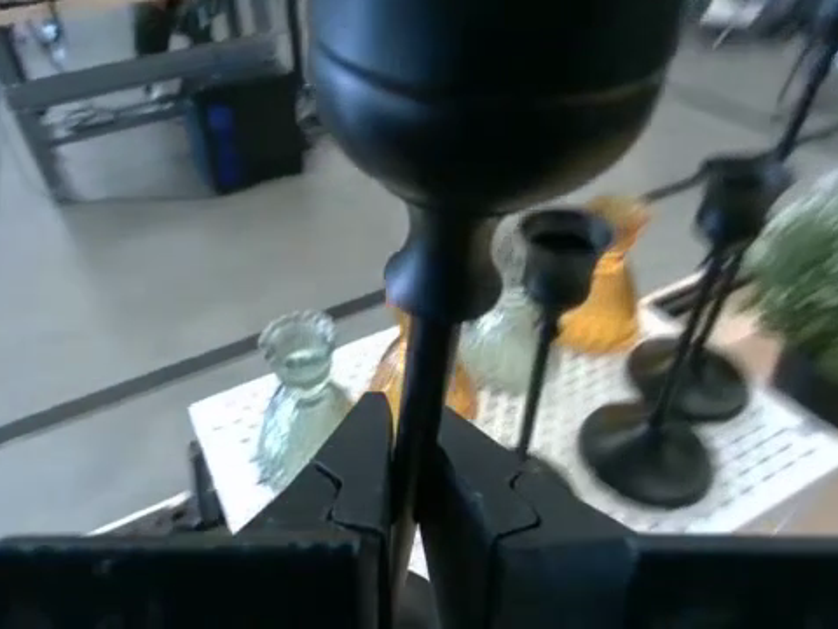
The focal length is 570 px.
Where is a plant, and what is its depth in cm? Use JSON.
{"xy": [826, 252], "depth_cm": 37.3}
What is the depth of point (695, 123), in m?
2.485
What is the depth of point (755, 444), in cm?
28.7
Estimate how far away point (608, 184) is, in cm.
224.7
